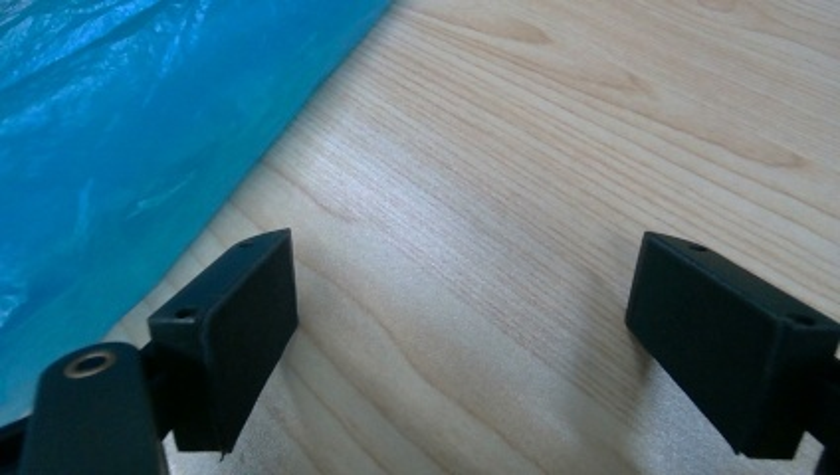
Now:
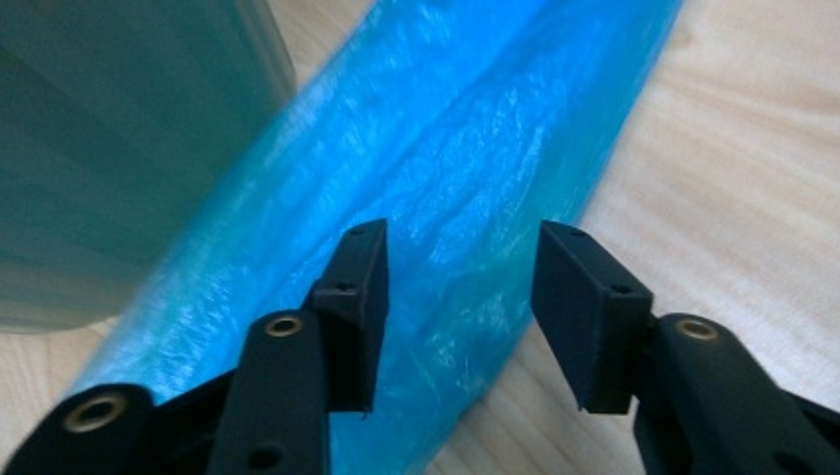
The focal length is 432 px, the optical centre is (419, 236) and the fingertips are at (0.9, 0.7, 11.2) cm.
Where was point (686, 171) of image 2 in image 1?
[404, 85]
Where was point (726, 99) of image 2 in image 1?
[451, 31]
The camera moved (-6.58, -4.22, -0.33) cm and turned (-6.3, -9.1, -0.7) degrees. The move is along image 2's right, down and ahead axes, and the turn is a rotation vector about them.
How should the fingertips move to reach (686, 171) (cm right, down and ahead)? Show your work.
Match in image 1: (404, 85)
Lens distortion: small
With the camera's turn undone = (404, 85) rotated by (6.3, 9.1, 0.7) degrees = (476, 28)
Shift in x = 476 - 686 = -210 px
Pixels from centre = 476 - 419 = 57 px
Depth = (focal length × move right - pixels from centre × move ahead) / shift = (432 × (-6.58) - 57 × (-0.33)) / (-210) = (-2842.56 - (-18.81)) / (-210) = -2823.75 / (-210) = 13.4 cm
Right of the camera = (x - centre x) × depth / focal length = (686 - 419) × 13.4 / 432 = 8.3 cm
Down from the camera = (y - centre y) × depth / focal length = (171 - 236) × 13.4 / 432 = -2.0 cm
Offset = (right, down, depth) - fingertips = (8.3, -2.0, 13.4) - (0.9, 0.7, 11.2) = (7.4, -2.7, 2.2) cm
Between the fingers? no
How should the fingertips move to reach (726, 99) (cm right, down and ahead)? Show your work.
Match in image 1: (451, 31)
Lens distortion: small
With the camera's turn undone = (451, 31) rotated by (6.3, 9.1, 0.7) degrees = (529, -36)
Shift in x = 529 - 726 = -197 px
Pixels from centre = 529 - 419 = 110 px
Depth = (focal length × move right - pixels from centre × move ahead) / shift = (432 × (-6.58) - 110 × (-0.33)) / (-197) = (-2842.56 - (-36.3)) / (-197) = -2806.26 / (-197) = 14.2 cm
Right of the camera = (x - centre x) × depth / focal length = (726 - 419) × 14.2 / 432 = 10.1 cm
Down from the camera = (y - centre y) × depth / focal length = (99 - 236) × 14.2 / 432 = -4.5 cm
Offset = (right, down, depth) - fingertips = (10.1, -4.5, 14.2) - (0.9, 0.7, 11.2) = (9.2, -5.2, 3.0) cm
Between the fingers? no
